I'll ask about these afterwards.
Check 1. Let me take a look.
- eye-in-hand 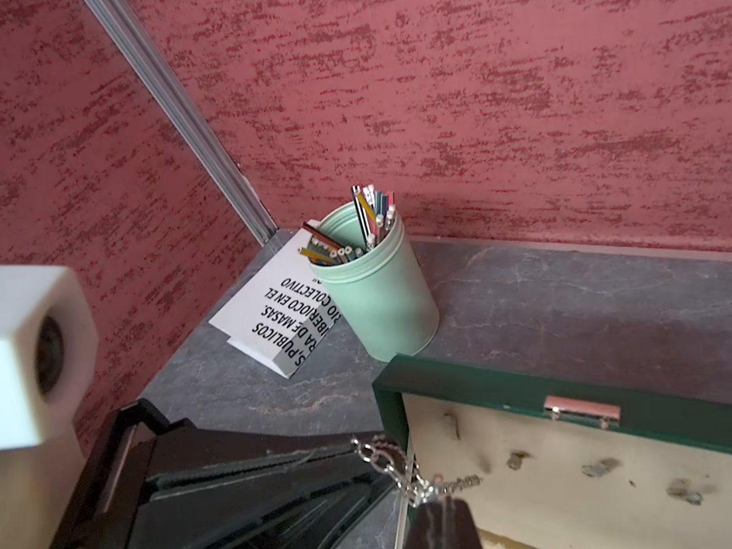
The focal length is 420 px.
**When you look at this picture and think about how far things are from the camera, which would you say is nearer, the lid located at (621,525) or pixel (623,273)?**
The lid located at (621,525).

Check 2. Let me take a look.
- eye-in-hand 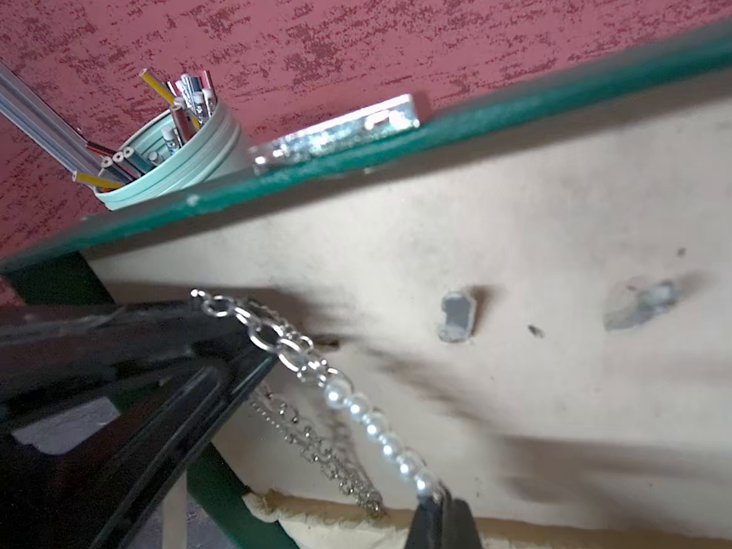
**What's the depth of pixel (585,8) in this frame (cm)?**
32.7 cm.

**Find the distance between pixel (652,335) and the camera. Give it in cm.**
8.2 cm.

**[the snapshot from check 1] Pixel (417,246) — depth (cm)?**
64.3 cm.

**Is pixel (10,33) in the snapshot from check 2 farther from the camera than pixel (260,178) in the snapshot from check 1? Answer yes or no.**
No.

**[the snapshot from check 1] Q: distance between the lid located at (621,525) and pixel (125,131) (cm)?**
76.9 cm.

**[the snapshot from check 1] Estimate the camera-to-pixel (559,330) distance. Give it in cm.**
44.0 cm.

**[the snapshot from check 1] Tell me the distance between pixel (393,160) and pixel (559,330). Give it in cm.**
32.3 cm.

